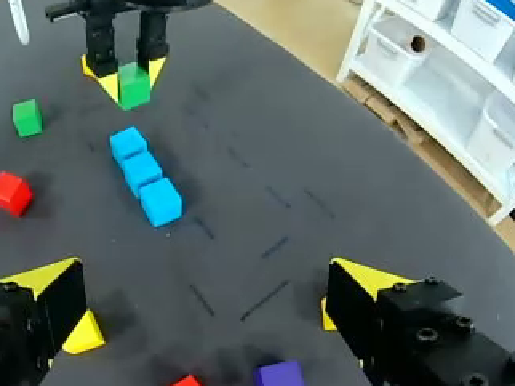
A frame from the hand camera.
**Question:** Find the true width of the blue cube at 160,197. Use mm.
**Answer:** Close to 35 mm.

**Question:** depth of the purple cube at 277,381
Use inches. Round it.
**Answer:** Roughly 8 in from the viewpoint.

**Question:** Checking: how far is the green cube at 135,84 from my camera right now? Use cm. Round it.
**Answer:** Close to 31 cm.

